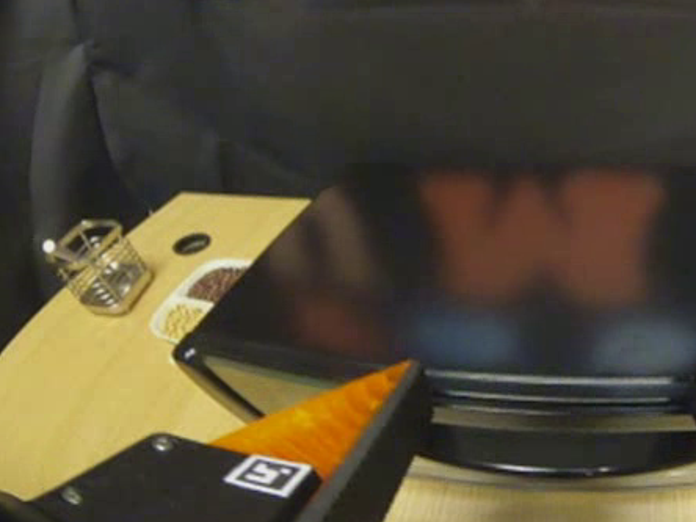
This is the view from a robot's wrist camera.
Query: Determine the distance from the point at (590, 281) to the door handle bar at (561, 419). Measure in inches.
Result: Best guess: 3.1 in.
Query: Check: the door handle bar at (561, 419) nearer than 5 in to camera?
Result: no
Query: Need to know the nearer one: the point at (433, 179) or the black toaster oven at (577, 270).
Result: The black toaster oven at (577, 270) is closer.
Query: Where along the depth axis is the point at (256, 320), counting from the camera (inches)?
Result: About 9.3 in.
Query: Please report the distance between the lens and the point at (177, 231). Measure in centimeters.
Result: It's roughly 78.8 cm from the lens.
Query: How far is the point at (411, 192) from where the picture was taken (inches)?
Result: It's roughly 12.6 in from the lens.
